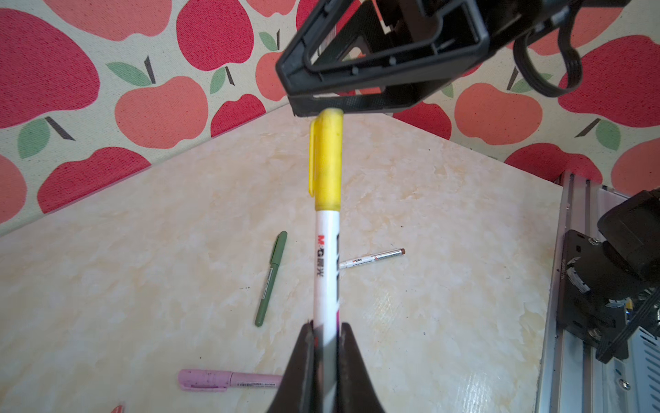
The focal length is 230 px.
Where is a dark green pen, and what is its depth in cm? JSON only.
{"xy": [276, 257], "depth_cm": 35.7}
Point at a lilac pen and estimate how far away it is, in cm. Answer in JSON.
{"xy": [196, 380], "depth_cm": 25.1}
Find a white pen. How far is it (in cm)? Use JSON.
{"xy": [381, 255], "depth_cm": 36.9}
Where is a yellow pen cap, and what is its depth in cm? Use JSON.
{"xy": [326, 126], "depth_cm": 9.4}
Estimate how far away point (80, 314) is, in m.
0.300
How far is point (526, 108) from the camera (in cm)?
53.9
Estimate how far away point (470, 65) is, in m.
0.097
